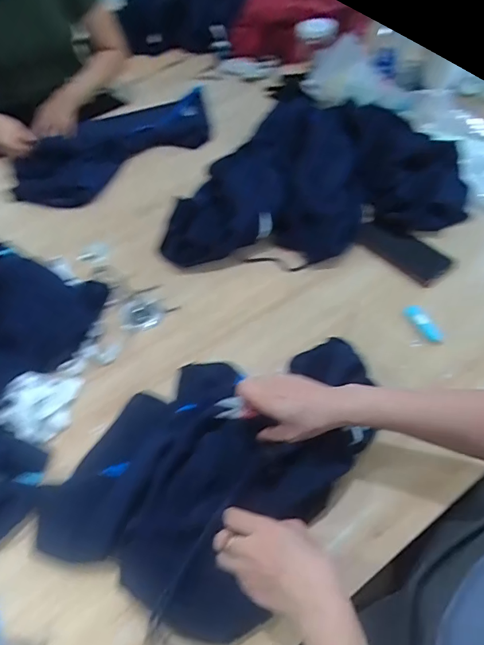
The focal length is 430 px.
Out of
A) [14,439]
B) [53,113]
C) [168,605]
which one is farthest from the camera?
[53,113]

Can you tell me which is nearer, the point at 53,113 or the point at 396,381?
the point at 396,381

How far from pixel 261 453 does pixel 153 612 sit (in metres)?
0.194

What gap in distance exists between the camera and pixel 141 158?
915mm

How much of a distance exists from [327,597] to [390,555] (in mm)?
130

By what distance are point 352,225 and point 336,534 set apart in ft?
1.631

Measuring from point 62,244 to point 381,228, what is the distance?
654mm

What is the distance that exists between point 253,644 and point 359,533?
157 mm

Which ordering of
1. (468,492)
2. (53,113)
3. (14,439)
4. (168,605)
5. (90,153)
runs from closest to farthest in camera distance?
(168,605) → (468,492) → (14,439) → (90,153) → (53,113)

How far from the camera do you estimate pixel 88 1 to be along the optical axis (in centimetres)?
102.2

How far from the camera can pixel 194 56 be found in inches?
46.86

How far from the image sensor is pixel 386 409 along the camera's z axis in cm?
45.7

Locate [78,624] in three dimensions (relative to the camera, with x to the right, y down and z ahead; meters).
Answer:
(-0.176, 0.324, 0.462)

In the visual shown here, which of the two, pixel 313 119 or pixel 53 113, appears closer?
pixel 313 119

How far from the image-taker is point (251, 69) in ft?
3.689

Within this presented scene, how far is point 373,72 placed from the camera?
3.048ft

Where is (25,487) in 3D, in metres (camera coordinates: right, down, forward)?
(-0.271, 0.207, 0.538)

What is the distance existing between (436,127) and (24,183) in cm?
84.1

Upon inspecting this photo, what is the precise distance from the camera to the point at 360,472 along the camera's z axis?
0.524 meters

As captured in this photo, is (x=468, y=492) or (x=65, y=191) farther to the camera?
(x=65, y=191)

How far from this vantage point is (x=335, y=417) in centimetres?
47.2

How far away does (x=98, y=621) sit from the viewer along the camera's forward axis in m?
0.462

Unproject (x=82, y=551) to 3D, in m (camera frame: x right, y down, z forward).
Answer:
(-0.187, 0.269, 0.506)
